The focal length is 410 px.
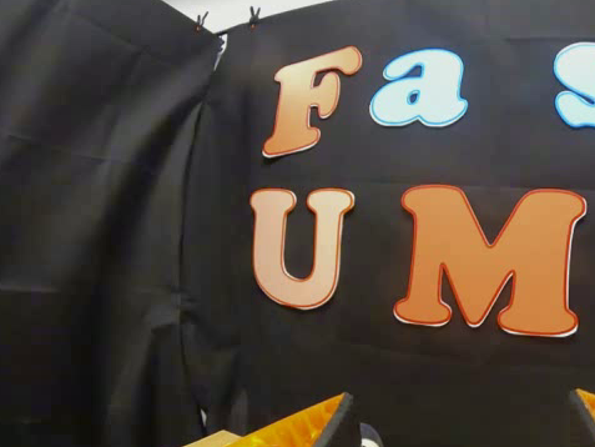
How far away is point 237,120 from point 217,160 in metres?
0.151

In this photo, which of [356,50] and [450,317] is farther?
[356,50]

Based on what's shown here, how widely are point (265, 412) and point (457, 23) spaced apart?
4.124 ft

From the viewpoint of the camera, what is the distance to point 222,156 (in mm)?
1220

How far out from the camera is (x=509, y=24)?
767mm

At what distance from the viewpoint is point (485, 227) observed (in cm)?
72.1

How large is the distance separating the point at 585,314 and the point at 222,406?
3.265ft

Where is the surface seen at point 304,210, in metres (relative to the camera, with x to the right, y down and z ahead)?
(0.017, -0.036, 0.996)

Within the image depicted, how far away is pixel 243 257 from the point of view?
1111 mm

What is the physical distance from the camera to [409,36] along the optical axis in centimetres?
92.4

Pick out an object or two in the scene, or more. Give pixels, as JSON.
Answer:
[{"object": "black cloth wall", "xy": [62, 265]}]

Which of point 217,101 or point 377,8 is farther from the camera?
point 217,101

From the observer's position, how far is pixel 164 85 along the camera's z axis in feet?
4.127

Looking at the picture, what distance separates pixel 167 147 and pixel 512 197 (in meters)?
1.024

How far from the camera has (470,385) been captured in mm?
687

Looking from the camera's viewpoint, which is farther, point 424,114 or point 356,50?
point 356,50

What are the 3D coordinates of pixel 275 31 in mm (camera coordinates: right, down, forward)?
(-134, -710, 1239)

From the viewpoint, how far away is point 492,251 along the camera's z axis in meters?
0.705
